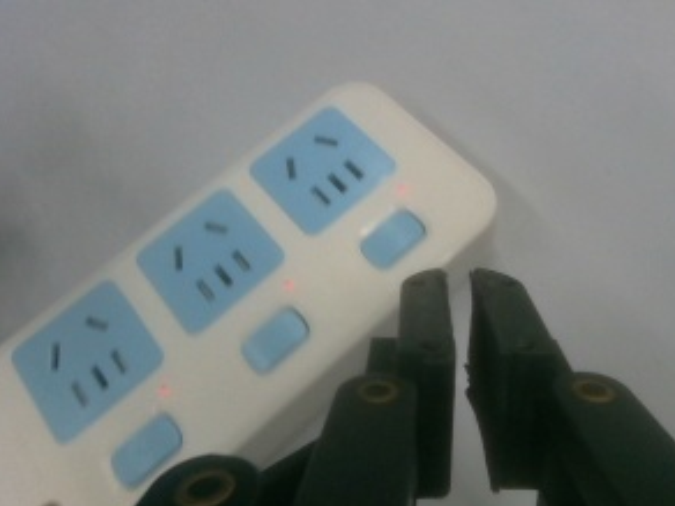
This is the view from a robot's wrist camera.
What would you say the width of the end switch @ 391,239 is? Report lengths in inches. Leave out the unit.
0.5
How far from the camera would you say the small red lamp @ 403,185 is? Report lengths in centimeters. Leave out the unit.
14.8
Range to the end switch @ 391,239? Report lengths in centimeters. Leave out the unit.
14.2
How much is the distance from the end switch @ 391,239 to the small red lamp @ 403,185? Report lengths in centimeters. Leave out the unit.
1.7
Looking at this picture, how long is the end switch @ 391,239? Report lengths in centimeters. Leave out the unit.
1.8
